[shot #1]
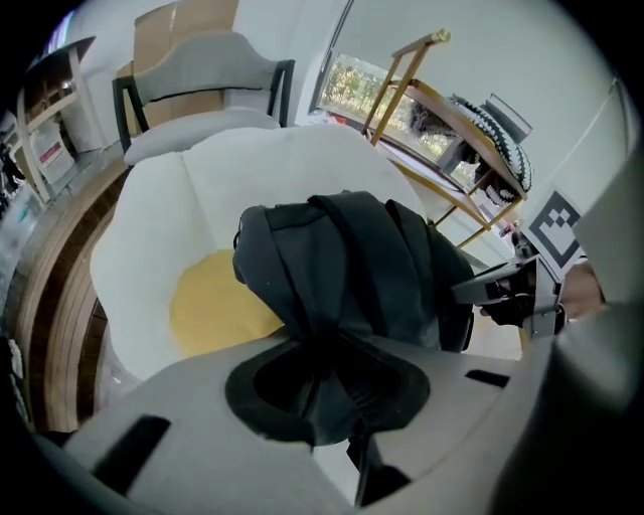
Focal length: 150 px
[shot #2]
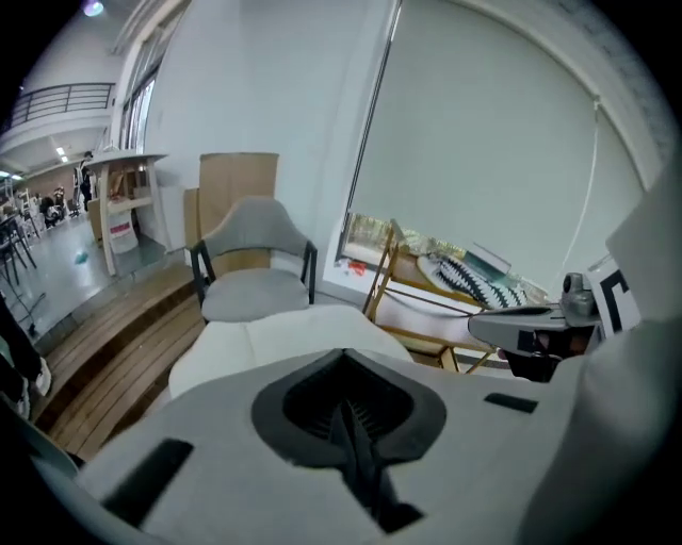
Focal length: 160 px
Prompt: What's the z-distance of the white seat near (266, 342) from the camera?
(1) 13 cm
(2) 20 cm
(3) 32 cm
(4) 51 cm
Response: 4

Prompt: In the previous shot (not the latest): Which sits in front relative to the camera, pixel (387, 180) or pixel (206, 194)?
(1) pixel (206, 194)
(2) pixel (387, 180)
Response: 1

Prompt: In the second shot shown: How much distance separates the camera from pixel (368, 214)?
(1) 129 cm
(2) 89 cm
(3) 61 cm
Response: 2

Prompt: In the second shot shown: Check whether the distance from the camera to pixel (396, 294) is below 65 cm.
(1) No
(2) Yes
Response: 1

